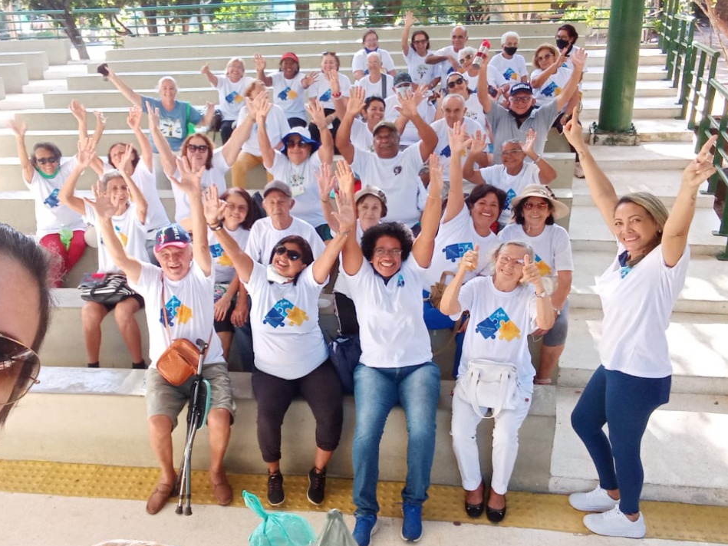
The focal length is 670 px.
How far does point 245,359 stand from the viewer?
4238mm

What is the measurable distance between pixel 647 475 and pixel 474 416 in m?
1.01

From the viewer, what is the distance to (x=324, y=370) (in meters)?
3.62

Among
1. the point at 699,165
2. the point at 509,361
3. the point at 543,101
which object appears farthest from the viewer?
the point at 543,101

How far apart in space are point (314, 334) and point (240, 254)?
1.94 feet

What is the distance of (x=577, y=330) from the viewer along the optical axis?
485 cm

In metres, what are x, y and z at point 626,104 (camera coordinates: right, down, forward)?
(2.73, -1.76, 7.19)

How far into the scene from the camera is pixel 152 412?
3.49m

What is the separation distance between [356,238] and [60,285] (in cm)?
256

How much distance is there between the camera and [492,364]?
342 centimetres

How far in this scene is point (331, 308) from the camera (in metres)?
4.34

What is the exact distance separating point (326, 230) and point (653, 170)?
150 inches

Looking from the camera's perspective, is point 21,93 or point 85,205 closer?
point 85,205

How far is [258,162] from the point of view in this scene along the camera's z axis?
6191mm

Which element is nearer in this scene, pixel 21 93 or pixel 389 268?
pixel 389 268

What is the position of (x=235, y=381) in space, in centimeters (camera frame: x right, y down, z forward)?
(-74, 63, 385)

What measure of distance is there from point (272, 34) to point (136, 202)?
26.0 ft

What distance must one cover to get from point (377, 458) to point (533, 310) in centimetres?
108

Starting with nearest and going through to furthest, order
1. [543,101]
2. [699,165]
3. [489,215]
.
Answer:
[699,165] → [489,215] → [543,101]

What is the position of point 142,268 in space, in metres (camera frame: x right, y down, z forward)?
(-1.25, -0.02, 3.68)

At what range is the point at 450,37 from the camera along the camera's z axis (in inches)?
426

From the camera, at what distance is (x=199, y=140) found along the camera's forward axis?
15.7ft

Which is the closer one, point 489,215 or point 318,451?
point 318,451
